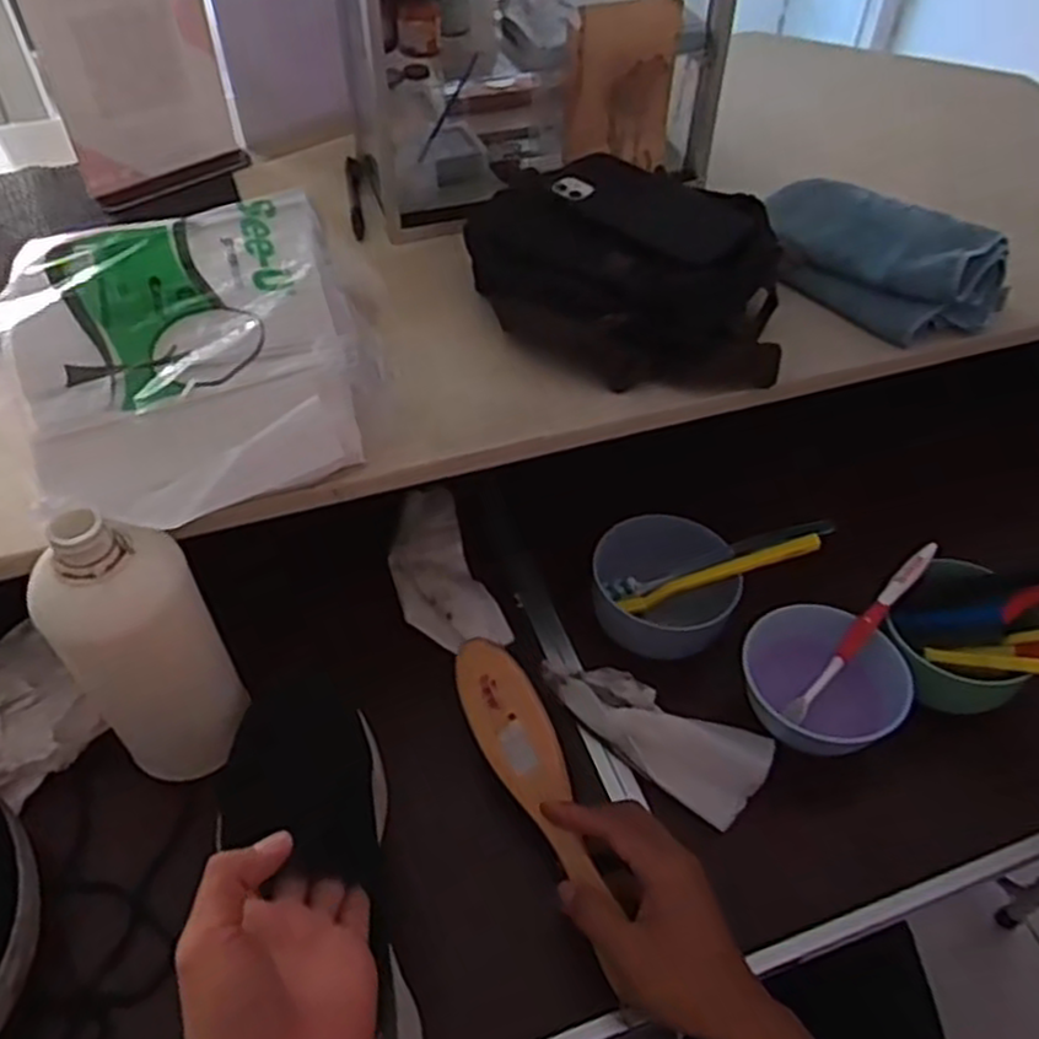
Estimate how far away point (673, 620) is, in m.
0.65
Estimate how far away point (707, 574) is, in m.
0.66
